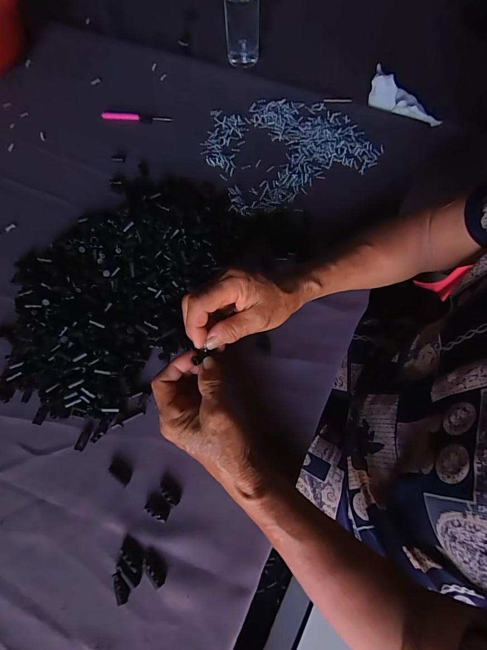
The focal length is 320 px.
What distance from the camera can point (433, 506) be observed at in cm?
24.7

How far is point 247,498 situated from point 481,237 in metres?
0.318

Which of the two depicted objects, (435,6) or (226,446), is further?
(435,6)

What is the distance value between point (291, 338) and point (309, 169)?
0.893 feet

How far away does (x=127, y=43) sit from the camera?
0.624 metres

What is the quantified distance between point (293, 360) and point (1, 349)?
0.340 m

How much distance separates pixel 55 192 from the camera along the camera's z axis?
47.5 cm

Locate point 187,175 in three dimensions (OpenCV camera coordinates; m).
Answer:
(-0.083, -0.224, 0.482)

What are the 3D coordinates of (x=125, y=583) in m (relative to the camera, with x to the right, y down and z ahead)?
(-0.105, 0.228, 0.284)

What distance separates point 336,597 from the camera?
25.0cm

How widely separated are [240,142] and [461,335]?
1.367 ft

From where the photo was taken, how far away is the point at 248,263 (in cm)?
41.0

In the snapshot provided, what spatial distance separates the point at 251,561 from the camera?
0.292 meters

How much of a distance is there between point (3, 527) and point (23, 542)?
27 mm

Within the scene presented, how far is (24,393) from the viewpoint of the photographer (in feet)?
1.164

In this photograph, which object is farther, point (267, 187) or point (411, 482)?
point (267, 187)

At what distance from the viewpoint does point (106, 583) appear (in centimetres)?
28.9

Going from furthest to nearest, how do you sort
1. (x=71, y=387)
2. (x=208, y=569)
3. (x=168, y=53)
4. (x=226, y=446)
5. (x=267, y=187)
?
(x=168, y=53) → (x=267, y=187) → (x=71, y=387) → (x=208, y=569) → (x=226, y=446)

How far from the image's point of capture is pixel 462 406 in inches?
9.99

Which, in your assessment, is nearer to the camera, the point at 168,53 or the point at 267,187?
the point at 267,187

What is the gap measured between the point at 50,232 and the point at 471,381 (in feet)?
1.662

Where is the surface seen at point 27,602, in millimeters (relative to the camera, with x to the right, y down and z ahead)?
(-194, 248, 287)

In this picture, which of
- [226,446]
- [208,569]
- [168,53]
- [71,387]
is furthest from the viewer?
[168,53]
